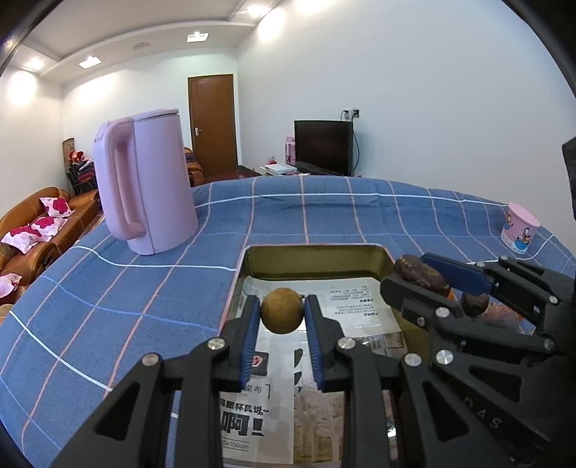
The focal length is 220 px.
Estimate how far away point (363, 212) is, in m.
0.362
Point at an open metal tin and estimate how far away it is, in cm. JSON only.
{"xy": [316, 253], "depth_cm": 23.0}
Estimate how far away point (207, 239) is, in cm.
33.3
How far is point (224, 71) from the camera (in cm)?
308.2
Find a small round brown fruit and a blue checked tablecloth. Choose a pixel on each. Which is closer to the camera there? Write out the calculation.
Small round brown fruit: at (282, 311), depth ≈ 11.3 cm
Blue checked tablecloth: at (107, 288), depth ≈ 22.3 cm
Comparison: 11.3 < 22.3
Closer: small round brown fruit
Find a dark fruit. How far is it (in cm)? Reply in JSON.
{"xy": [419, 273], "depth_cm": 10.7}
